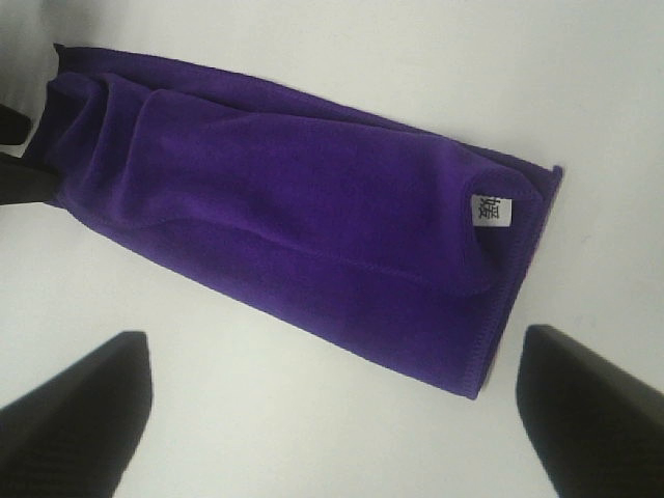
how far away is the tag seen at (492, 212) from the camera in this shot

256 mm

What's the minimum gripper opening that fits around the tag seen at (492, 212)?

18 mm

